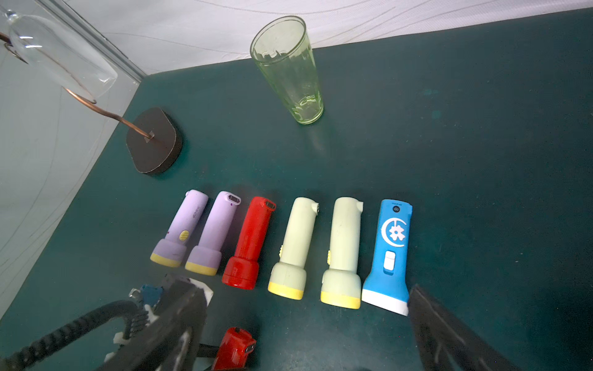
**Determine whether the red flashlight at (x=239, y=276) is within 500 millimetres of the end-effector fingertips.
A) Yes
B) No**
A) Yes

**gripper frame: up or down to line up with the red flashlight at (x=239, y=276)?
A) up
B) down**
B) down

